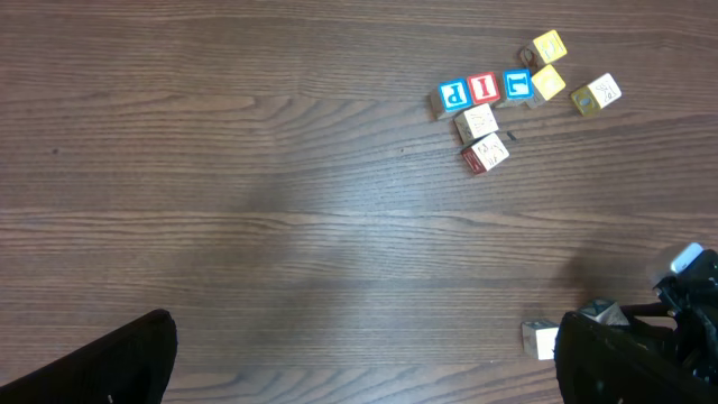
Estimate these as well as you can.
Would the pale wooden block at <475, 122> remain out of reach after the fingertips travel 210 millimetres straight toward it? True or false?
True
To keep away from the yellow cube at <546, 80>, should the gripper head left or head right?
Left
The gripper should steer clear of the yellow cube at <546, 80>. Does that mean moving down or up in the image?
Down
